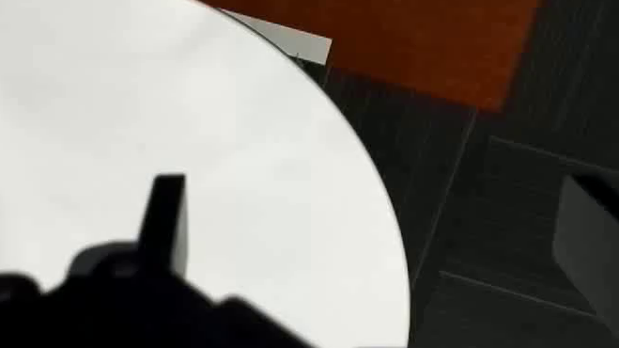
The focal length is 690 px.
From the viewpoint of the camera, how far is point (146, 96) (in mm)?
565

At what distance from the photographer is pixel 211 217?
59.7 centimetres

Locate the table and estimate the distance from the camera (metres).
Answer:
(47, 83), 0.558 metres

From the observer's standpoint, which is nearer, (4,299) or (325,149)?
(4,299)

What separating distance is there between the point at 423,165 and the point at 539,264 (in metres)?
0.33

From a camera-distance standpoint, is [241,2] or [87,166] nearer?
[87,166]

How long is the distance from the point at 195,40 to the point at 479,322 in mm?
1158

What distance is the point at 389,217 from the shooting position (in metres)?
0.60

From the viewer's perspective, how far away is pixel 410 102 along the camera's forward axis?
1397mm

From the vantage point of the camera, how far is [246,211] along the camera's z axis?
59.6cm

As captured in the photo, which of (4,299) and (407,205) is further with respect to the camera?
(407,205)

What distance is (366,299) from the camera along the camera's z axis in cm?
62.6

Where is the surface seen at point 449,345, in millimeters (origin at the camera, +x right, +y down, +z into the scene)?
(294, 364, 1544)

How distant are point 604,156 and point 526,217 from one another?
195 millimetres

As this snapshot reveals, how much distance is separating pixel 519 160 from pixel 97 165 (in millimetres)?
1060

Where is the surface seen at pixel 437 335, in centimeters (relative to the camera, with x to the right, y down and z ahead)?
(26.7, 34.1, 153.6)

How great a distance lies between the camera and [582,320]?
1.55 meters

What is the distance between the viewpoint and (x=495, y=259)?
150.2 cm
